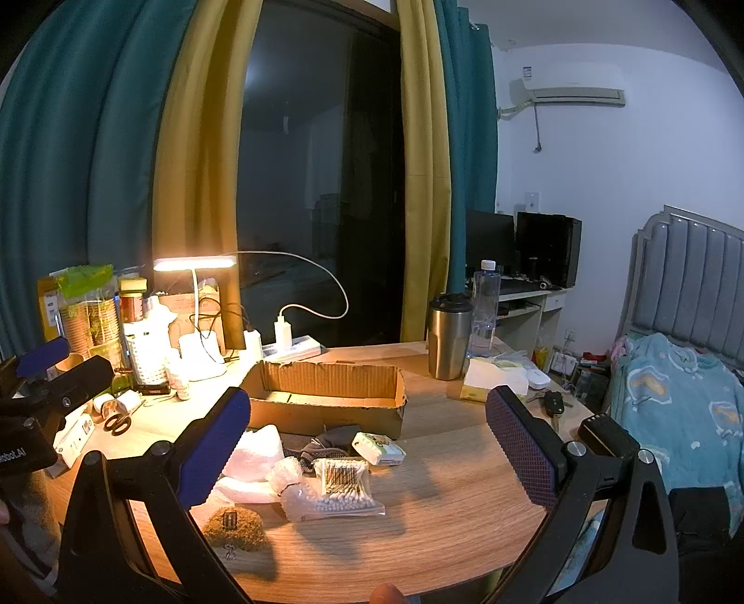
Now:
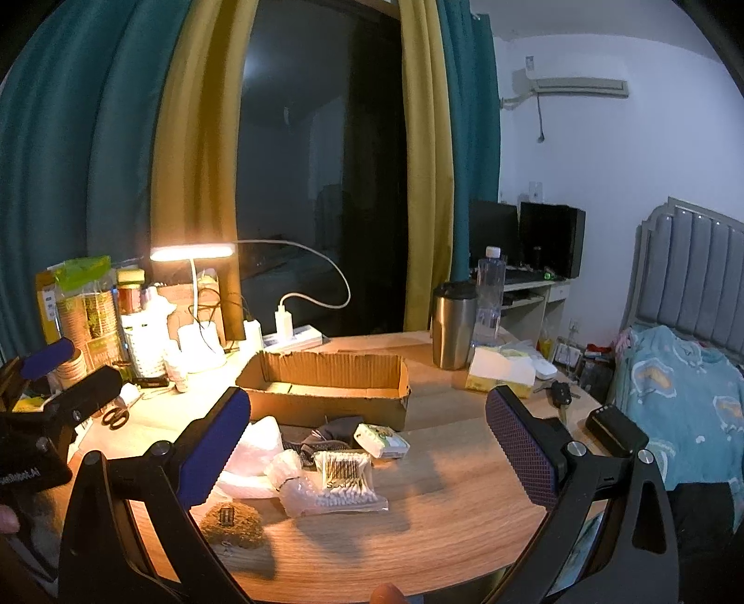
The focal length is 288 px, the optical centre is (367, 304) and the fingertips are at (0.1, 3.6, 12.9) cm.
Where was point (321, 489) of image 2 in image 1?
[320, 494]
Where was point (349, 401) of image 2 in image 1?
[347, 410]
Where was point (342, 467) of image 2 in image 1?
[341, 473]
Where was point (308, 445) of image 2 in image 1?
[307, 453]
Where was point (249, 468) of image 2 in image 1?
[251, 474]
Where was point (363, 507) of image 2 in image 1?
[361, 511]
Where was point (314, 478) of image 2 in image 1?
[314, 484]
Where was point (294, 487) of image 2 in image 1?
[294, 492]
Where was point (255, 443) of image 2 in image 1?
[256, 451]
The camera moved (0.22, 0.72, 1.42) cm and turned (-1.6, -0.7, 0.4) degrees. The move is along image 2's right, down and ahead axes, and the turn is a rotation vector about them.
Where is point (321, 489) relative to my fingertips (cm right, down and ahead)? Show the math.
Same point in image 1: (320, 494)
Lens distortion: too large to triangulate
Estimated depth: about 25.7 cm
Right of the camera: about -4.9 cm
Down from the camera: about 19.7 cm
From the fingertips = (right, down, depth) - fingertips = (-4.9, 19.7, 25.7) - (0.1, 3.6, 12.9) = (-5.0, 16.1, 12.8) cm
Between the fingers? no
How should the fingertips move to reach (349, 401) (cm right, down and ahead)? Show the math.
Same point in image 1: (347, 410)
Lens distortion: small
With the camera's turn undone = (347, 410) rotated by (1.6, 0.7, -0.4) degrees = (351, 401)
Shift in x = 351 - 349 = 2 px, too small to triangulate
Estimated depth: about 36.3 cm
Right of the camera: about -2.4 cm
Down from the camera: about 12.8 cm
From the fingertips = (right, down, depth) - fingertips = (-2.4, 12.8, 36.3) - (0.1, 3.6, 12.9) = (-2.5, 9.2, 23.4) cm
Between the fingers? no
